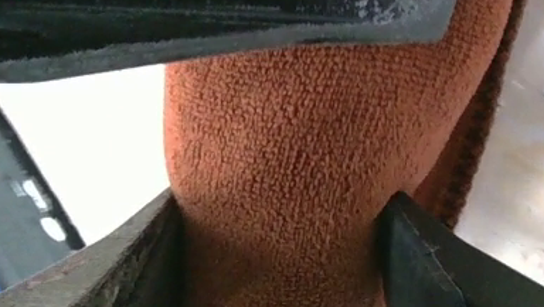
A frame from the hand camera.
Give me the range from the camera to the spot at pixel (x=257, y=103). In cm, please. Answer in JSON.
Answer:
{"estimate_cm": 10.8}
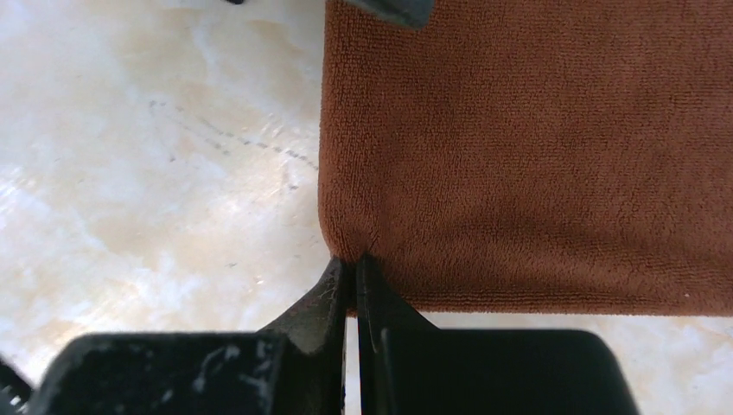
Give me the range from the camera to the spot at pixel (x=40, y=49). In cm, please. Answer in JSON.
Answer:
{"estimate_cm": 13.5}
